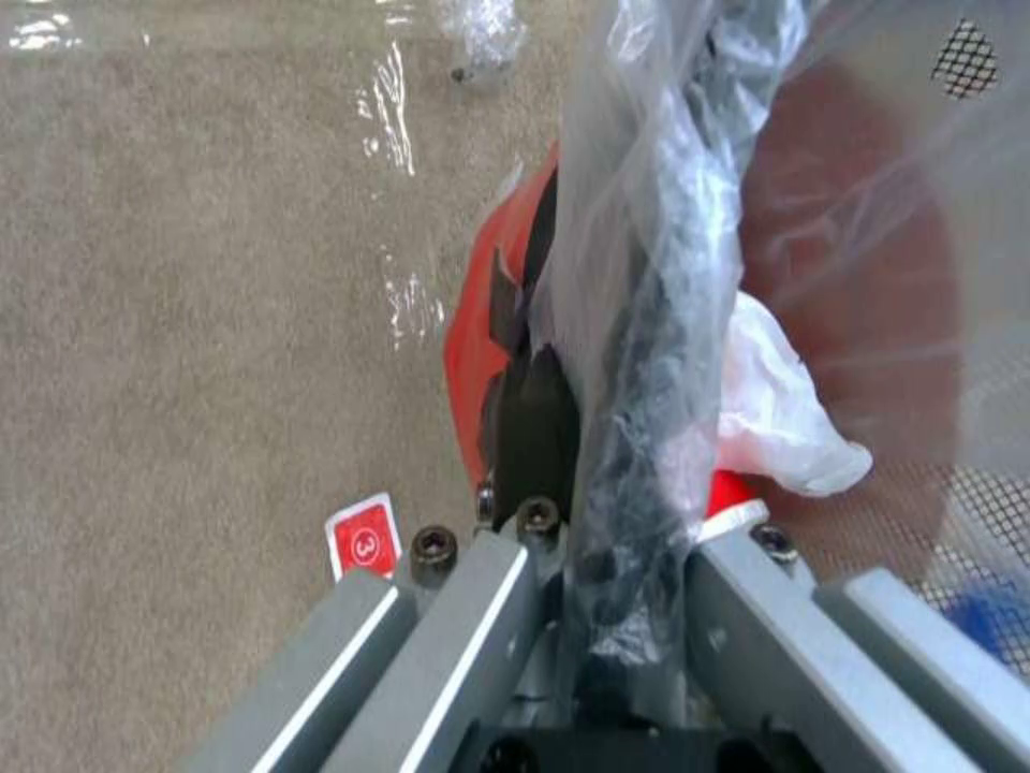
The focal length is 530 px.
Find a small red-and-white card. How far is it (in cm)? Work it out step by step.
Position in the image: (363, 538)
Edges: (329, 546), (397, 532)
Span in pixels = √((397 - 329)² + (546 - 532)²) = 69 px
Real span ≈ 5.0 cm
Depth = focal length · real span / span in pixels = 530 · 5.0 / 69 = 38.4 cm
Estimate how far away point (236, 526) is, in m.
0.374
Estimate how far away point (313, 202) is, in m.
0.414
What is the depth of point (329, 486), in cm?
39.4
